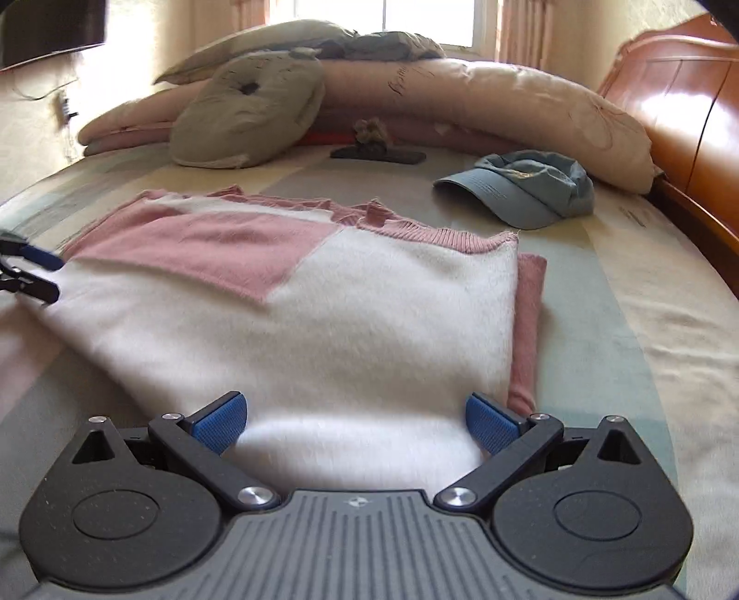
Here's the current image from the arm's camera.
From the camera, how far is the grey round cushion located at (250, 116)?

Approximately 49.6 cm

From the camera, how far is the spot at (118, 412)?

Approximately 15.9 cm

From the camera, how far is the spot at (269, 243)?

Approximately 24.6 cm

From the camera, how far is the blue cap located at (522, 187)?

Approximately 37.3 cm

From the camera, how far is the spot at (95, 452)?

Approximately 6.6 cm

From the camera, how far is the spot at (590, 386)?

Approximately 18.7 cm

